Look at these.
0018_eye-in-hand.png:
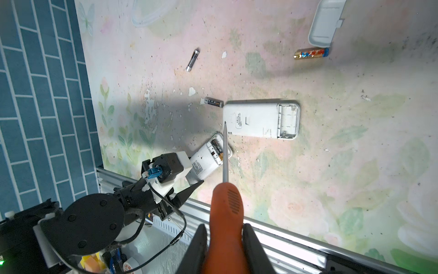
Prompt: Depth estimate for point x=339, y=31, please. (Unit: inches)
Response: 8

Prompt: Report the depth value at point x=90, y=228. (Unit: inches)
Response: 6

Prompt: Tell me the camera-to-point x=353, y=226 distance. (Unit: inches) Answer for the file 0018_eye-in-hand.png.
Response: 9

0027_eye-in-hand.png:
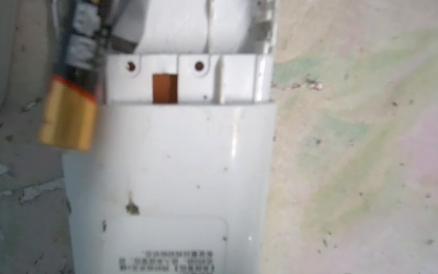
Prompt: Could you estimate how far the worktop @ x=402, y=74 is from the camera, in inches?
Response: 4

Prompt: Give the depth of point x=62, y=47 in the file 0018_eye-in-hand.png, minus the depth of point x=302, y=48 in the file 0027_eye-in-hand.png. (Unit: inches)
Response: 18

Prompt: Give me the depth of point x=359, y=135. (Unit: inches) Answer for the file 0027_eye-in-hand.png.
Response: 4

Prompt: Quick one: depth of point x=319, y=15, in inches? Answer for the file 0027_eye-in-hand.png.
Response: 3

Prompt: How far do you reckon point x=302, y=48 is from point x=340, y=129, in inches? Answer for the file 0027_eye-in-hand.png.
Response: 1

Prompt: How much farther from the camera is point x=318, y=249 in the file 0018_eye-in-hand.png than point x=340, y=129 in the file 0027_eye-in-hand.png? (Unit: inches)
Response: 7

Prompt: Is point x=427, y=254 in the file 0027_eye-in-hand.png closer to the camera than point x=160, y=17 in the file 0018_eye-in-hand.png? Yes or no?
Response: Yes.

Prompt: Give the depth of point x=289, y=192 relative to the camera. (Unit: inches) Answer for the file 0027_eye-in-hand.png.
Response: 4

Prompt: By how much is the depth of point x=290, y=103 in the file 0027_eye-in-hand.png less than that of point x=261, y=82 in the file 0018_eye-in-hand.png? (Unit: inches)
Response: 7

